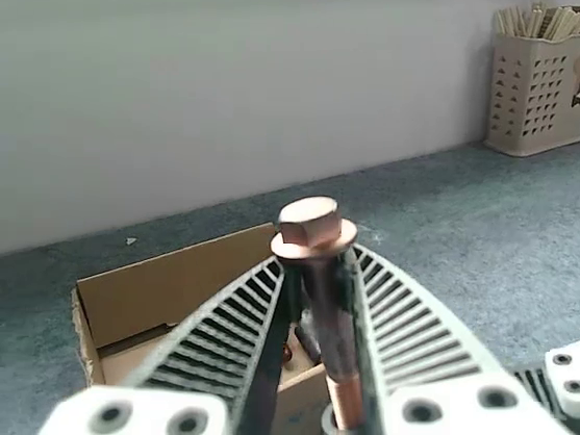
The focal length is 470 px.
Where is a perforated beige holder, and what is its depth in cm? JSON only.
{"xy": [541, 81], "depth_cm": 56.8}
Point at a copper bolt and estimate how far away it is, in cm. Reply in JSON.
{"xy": [324, 300], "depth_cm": 11.3}
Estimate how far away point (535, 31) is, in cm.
57.2
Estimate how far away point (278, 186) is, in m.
0.538
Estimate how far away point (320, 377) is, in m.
0.250
